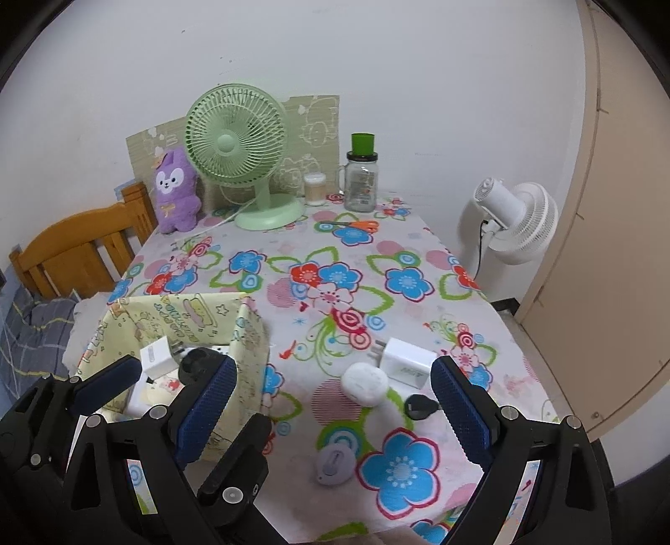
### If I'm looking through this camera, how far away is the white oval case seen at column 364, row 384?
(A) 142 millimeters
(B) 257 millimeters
B

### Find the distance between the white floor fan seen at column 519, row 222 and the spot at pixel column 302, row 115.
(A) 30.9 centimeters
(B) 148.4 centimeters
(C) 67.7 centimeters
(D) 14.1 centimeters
C

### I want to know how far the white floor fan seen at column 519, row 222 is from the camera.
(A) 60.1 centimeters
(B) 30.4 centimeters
A

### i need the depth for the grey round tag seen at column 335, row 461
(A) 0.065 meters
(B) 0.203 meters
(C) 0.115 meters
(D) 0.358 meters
B

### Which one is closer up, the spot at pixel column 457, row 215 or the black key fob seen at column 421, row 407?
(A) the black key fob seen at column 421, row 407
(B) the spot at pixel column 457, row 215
A

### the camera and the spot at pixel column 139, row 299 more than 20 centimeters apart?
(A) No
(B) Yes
B

